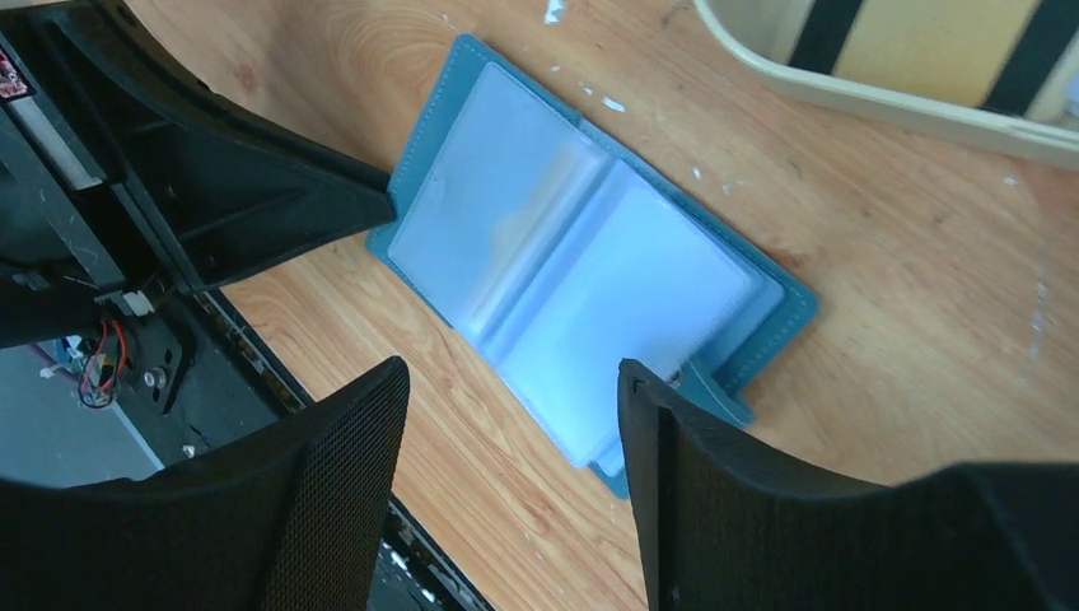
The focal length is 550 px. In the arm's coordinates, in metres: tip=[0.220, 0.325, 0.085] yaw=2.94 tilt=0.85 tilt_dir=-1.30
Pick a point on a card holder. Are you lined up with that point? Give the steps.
Card holder: at (573, 267)
Spot straight below the gripper: (587, 339)
Offset right in the image: about -0.007 m
Offset up in the image: about 0.025 m
Image right, in the arm's axes = (cos(yaw), sin(yaw)) = (cos(2.94), sin(2.94)) = (-0.980, 0.200)
Image up, in the arm's axes = (-sin(yaw), cos(yaw)) = (-0.200, -0.980)
Move = offset right * image right + offset up * image up = -0.007 * (-0.980, 0.200) + 0.025 * (-0.200, -0.980) = (0.002, -0.026) m
Target = tip + move = (0.220, 0.325) + (0.002, -0.026) = (0.222, 0.299) m
Length of the move = sqrt(0.002^2 + (-0.026)^2) = 0.026 m
Lined up (within 0.02 m)? 0.026 >= 0.02, so no
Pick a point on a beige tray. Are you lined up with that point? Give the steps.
Beige tray: at (827, 96)
Spot straight below the gripper: (587, 339)
Offset right in the image: about 0.072 m
Offset up in the image: about 0.072 m
Image right, in the arm's axes = (cos(yaw), sin(yaw)) = (cos(2.94), sin(2.94)) = (-0.980, 0.200)
Image up, in the arm's axes = (-sin(yaw), cos(yaw)) = (-0.200, -0.980)
Move = offset right * image right + offset up * image up = 0.072 * (-0.980, 0.200) + 0.072 * (-0.200, -0.980) = (-0.085, -0.056) m
Target = tip + move = (0.220, 0.325) + (-0.085, -0.056) = (0.135, 0.269) m
Length of the move = sqrt((-0.085)^2 + (-0.056)^2) = 0.102 m
Lined up (within 0.02 m)? 0.102 >= 0.02, so no
